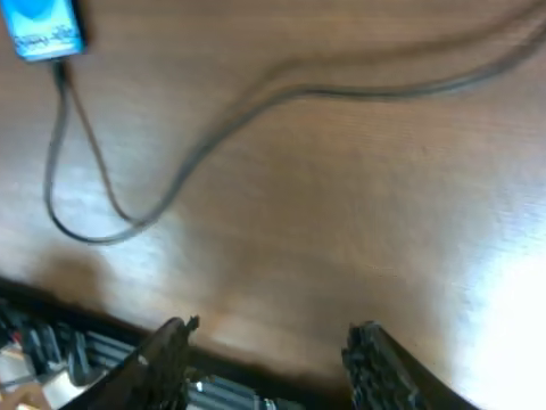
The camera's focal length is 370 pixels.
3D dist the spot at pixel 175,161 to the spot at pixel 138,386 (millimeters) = 246
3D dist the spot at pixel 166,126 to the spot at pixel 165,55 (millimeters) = 52
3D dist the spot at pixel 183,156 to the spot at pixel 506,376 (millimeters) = 285
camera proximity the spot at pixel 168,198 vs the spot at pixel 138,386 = spot at pixel 138,386
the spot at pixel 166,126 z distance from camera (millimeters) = 284
